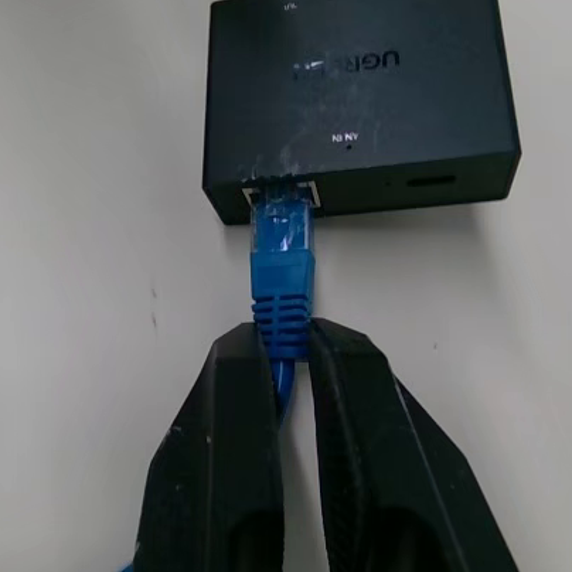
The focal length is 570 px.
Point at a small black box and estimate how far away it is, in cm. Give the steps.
Pixel: (361, 85)
Endpoints: (205, 114), (509, 71)
Size in the image = sqrt((509 - 205)^2 + (114 - 71)^2) = 307 px
True size: about 5.2 cm
Depth = focal length * true size / size in the image = 570 * 5.2 / 307 = 9.7 cm
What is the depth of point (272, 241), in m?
0.101
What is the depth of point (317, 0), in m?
0.104
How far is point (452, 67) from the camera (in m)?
0.093
